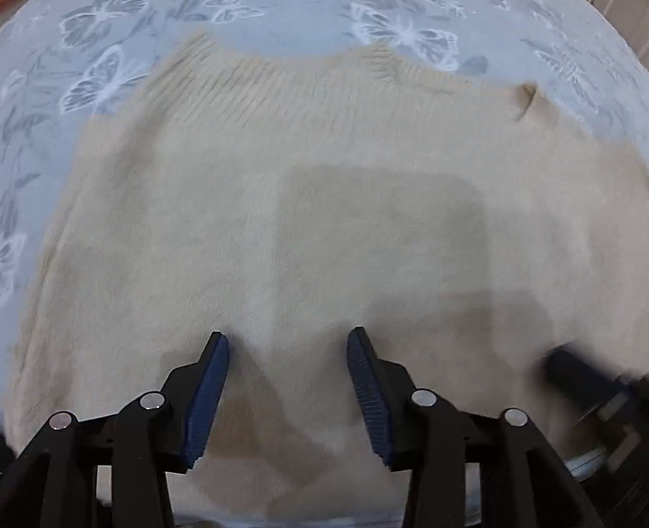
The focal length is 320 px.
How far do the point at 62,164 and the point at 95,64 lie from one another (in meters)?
0.115

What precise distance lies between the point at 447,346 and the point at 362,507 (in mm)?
85

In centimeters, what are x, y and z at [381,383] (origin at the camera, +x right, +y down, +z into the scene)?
(1.7, 3.4, 8.9)

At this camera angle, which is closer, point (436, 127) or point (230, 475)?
point (230, 475)

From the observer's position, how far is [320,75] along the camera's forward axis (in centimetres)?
17.8

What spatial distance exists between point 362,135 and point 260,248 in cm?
8.5

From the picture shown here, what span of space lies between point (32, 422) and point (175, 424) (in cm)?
12.0

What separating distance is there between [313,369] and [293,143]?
10.8cm

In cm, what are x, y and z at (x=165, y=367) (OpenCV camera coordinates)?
(-6.5, 4.4, 11.9)

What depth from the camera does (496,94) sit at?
212 mm

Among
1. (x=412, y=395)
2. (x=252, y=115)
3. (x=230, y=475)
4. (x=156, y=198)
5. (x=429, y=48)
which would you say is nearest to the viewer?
(x=412, y=395)

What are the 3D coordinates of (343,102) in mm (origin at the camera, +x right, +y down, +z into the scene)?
(13, -94, 174)

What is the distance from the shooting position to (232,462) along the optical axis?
115 mm

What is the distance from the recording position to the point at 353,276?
0.144 meters

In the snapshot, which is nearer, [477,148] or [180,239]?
[180,239]

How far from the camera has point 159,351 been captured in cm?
12.0

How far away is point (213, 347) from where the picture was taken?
0.340 feet

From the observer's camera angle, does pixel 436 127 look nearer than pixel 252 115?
No

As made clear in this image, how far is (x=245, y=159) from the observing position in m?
0.149

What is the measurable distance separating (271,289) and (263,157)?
6.5 cm

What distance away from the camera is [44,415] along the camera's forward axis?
101 mm

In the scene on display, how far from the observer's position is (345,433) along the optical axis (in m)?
0.125

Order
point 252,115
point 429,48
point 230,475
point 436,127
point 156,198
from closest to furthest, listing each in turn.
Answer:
1. point 230,475
2. point 156,198
3. point 252,115
4. point 436,127
5. point 429,48
